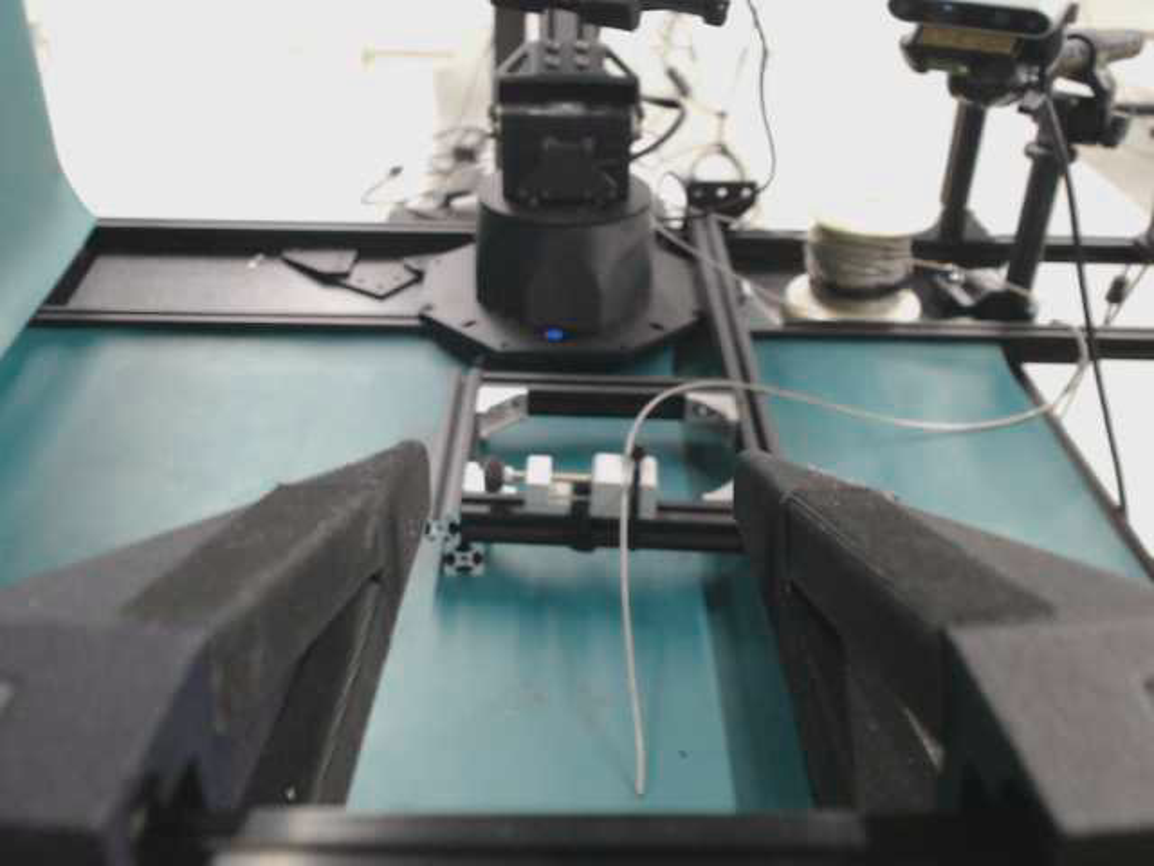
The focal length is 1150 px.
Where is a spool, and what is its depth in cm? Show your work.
Position in the image: (859, 257)
Edges: (852, 319), (855, 203)
Apparent span = sqrt((855 - 852)^2 + (319 - 203)^2) = 116 px
Actual span: about 8.6 cm
Depth = focal length * actual span / apparent span = 1150 * 8.6 / 116 = 85.3 cm
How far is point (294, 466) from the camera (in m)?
0.669
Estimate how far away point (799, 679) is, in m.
0.138
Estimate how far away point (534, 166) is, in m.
0.734
